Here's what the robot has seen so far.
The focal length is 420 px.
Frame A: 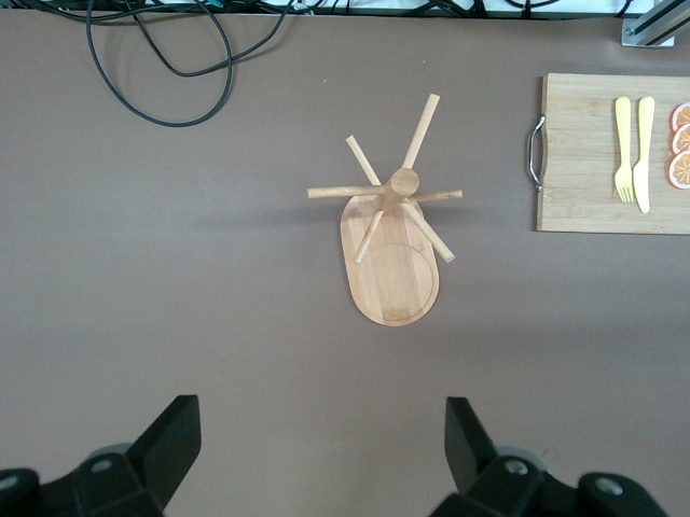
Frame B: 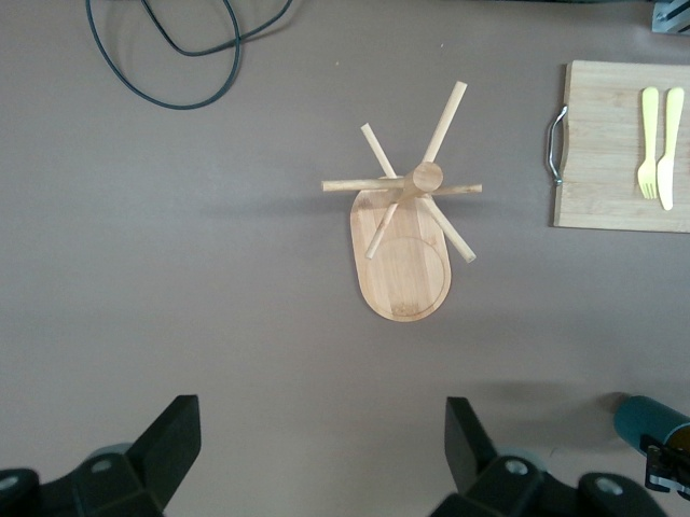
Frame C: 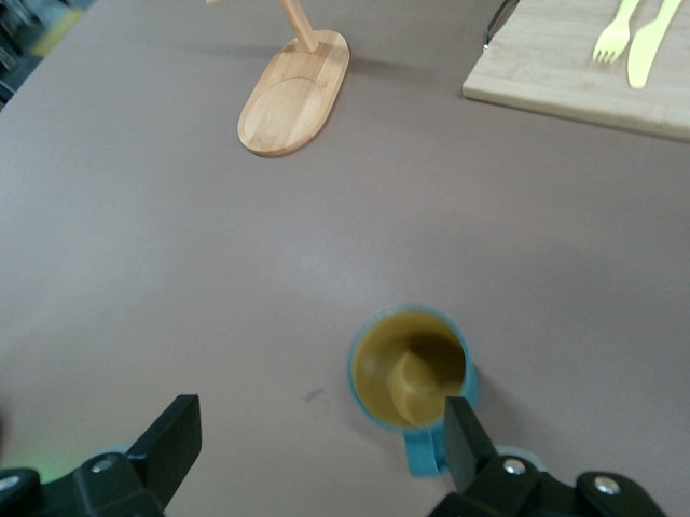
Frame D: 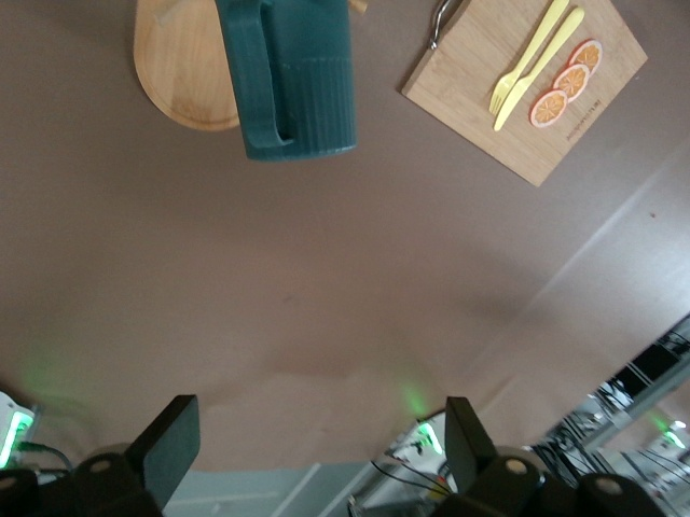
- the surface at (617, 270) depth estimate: 103.2cm.
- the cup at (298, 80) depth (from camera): 23.4cm.
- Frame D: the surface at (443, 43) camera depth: 50.2cm.
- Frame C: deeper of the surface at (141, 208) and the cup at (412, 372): The surface at (141, 208).
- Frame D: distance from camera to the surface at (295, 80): 23.3cm.
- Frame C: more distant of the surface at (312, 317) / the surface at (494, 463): The surface at (312, 317).
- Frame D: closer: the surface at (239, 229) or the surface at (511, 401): The surface at (239, 229).
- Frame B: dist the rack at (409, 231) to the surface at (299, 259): 17.0cm.
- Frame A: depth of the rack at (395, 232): 64.4cm.
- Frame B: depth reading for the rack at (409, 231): 62.0cm.
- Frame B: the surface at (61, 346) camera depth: 63.9cm.
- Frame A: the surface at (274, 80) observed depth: 64.2cm.
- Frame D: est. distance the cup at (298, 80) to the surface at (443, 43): 34.5cm.
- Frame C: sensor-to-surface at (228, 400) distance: 42.1cm.
